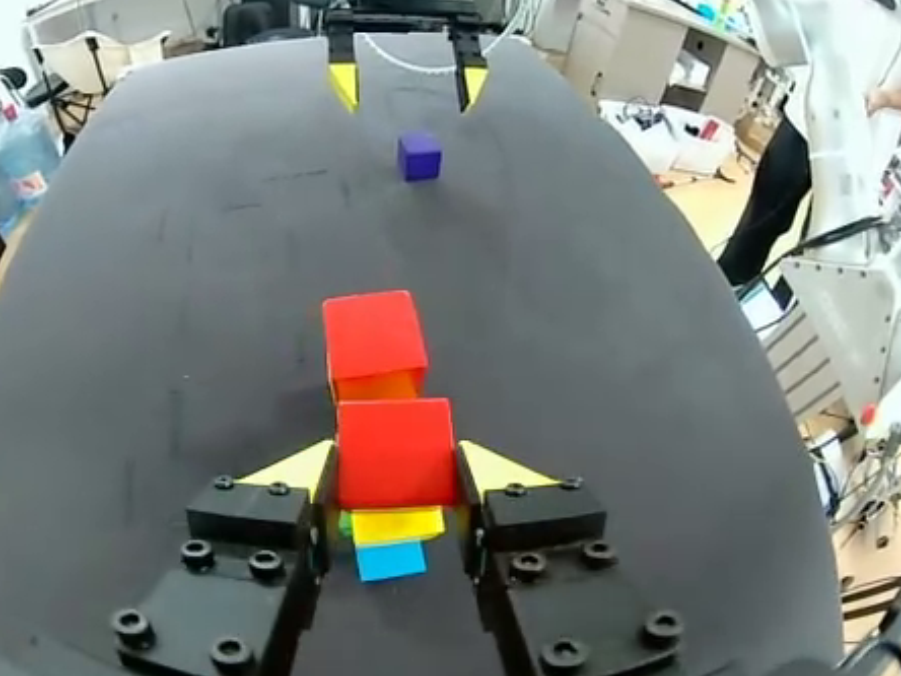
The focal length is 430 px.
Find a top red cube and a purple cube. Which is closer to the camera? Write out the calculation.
Top red cube: at (378, 362), depth ≈ 12.9 cm
Purple cube: at (419, 145), depth ≈ 35.2 cm
Comparison: 12.9 < 35.2
Closer to the camera: top red cube
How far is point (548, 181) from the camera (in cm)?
38.6
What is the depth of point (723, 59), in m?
1.501
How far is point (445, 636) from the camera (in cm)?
16.3
